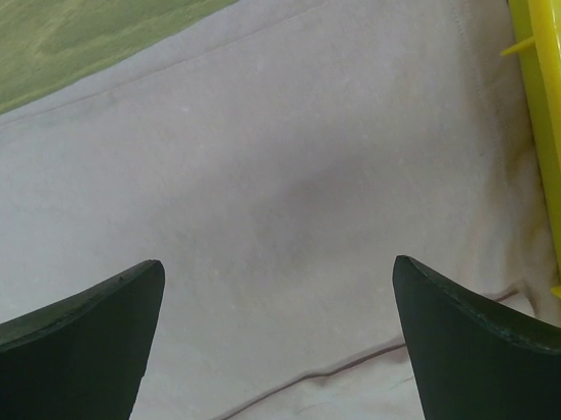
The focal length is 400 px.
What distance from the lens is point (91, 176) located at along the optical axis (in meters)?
0.24

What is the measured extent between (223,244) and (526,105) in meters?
0.18

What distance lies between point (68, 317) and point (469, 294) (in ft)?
0.32

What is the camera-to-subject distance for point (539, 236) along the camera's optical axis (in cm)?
21.0

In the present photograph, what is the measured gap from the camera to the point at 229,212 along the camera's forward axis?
23.3cm

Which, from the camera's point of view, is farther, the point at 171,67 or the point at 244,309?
the point at 244,309

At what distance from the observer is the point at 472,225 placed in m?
0.21

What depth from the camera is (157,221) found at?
0.24 m

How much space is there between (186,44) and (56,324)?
0.17 meters

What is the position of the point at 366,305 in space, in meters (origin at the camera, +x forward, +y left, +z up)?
(0.232, -0.050, -0.056)

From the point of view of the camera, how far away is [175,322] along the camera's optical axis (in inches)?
9.91

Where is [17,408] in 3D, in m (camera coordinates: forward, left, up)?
(0.072, 0.047, -0.035)

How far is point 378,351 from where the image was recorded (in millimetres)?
237

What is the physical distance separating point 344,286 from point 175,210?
10.8cm

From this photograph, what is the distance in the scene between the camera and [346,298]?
23.3 cm

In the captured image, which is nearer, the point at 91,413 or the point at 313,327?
the point at 91,413

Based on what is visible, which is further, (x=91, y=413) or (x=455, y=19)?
(x=455, y=19)

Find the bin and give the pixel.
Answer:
(554, 142)
